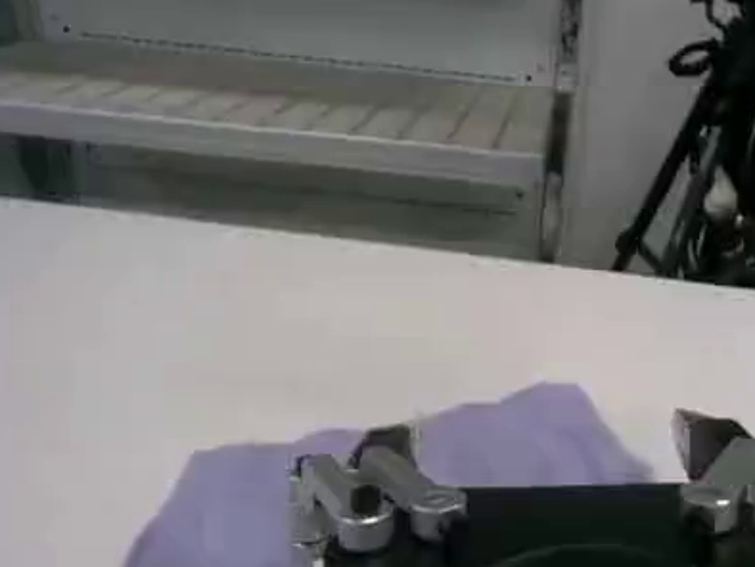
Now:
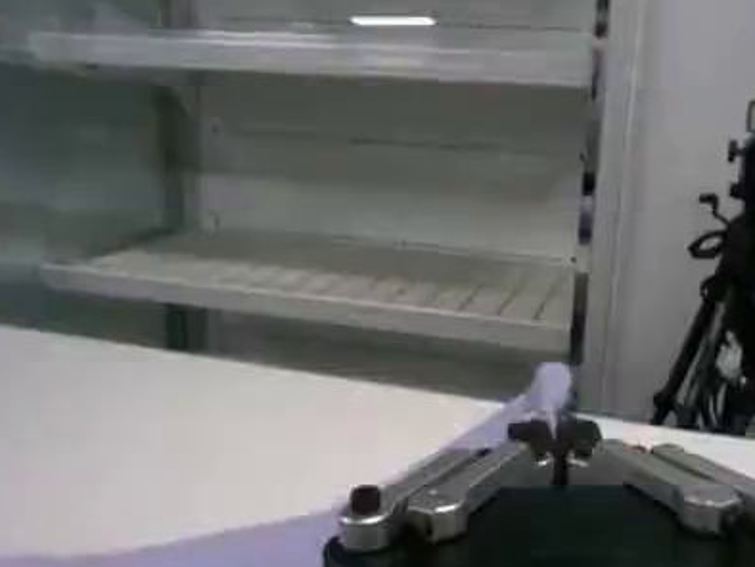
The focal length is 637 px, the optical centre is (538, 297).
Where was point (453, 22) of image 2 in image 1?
out of view
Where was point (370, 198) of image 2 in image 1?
out of view
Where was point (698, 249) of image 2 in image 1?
[679, 65]
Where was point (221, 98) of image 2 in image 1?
out of view
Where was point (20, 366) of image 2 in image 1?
out of view
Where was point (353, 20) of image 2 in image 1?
out of view
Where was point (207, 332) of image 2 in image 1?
[82, 173]
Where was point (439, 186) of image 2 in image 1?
out of view
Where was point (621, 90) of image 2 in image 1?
out of view
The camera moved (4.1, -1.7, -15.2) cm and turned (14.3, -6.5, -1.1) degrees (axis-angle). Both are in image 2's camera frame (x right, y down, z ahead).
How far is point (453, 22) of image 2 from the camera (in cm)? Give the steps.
Match in image 1: out of view, so can't triangulate
Depth ≈ 121.0 cm
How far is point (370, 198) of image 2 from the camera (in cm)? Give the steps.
Match in image 1: out of view, so can't triangulate
Depth ≈ 130.7 cm
